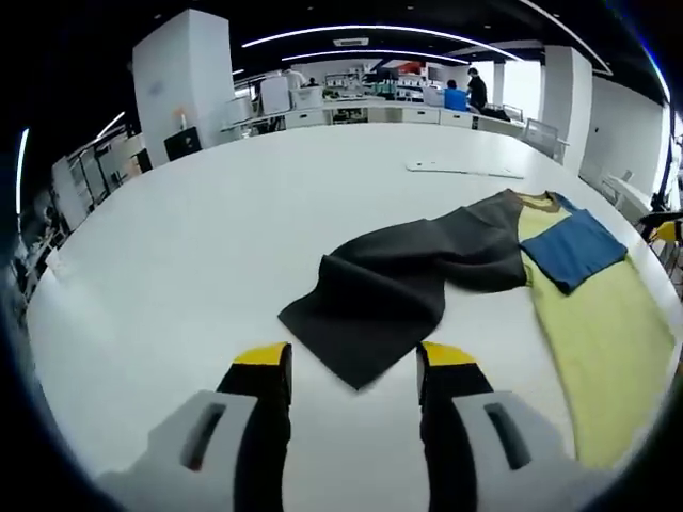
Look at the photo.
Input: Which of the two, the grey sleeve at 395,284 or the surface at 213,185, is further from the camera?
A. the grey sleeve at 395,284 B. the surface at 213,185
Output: B.
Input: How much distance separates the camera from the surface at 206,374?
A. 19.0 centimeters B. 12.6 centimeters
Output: B.
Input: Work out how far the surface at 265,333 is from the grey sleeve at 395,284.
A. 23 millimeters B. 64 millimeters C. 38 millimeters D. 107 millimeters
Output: D.
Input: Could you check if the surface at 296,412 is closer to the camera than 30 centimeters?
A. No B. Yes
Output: B.
